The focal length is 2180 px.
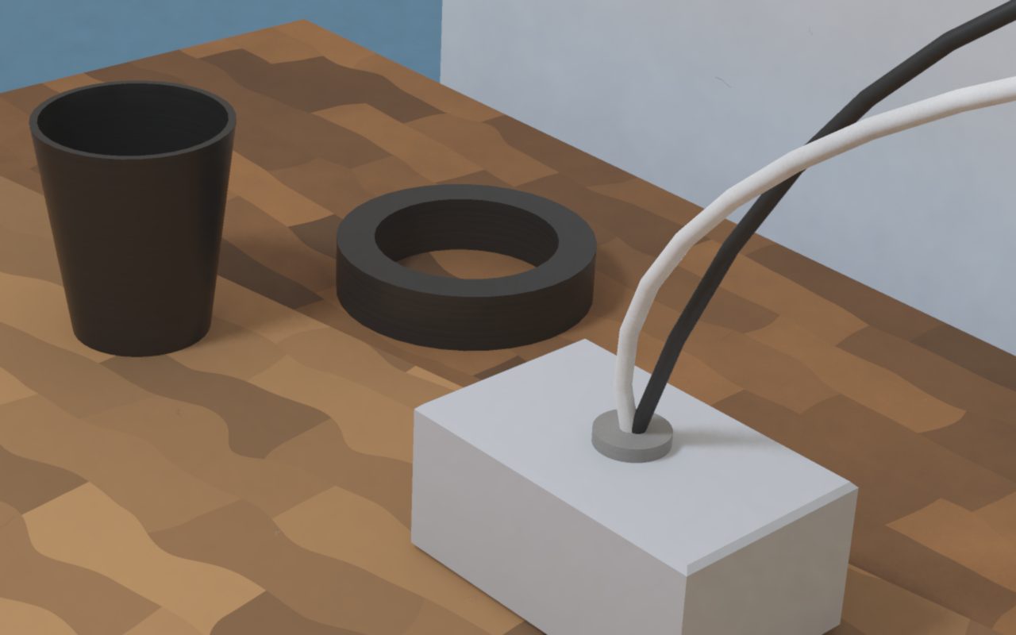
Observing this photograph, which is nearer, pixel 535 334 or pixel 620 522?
pixel 620 522

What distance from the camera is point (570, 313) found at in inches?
34.51

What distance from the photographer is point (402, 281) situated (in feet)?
2.818

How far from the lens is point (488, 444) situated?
687 mm

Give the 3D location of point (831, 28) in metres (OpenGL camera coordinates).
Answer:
(0.155, 0.139, -1.046)

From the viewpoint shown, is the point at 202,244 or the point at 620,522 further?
the point at 202,244

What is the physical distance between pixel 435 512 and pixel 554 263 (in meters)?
0.189

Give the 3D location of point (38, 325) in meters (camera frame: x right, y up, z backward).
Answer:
(-0.185, -0.003, -0.861)

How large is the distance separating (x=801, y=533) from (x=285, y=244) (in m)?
0.345

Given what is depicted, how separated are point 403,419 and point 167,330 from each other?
0.336 ft

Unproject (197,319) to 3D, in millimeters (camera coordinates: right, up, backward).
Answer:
(-121, -1, -847)

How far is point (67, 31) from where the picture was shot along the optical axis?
9.352 ft

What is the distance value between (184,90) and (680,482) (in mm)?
292

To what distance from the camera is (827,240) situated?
42.83 inches

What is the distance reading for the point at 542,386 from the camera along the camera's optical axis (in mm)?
721

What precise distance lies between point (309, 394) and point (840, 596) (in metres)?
0.229

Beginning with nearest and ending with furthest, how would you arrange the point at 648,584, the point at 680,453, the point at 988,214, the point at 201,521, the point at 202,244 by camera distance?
the point at 648,584, the point at 680,453, the point at 201,521, the point at 202,244, the point at 988,214

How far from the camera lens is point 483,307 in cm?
85.2

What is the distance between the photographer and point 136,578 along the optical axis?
0.711 meters

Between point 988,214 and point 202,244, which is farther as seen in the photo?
point 988,214

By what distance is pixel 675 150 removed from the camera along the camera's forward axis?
1.154 meters

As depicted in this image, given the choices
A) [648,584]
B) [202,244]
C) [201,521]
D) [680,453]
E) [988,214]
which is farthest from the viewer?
[988,214]

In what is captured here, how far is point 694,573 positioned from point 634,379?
4.34 inches
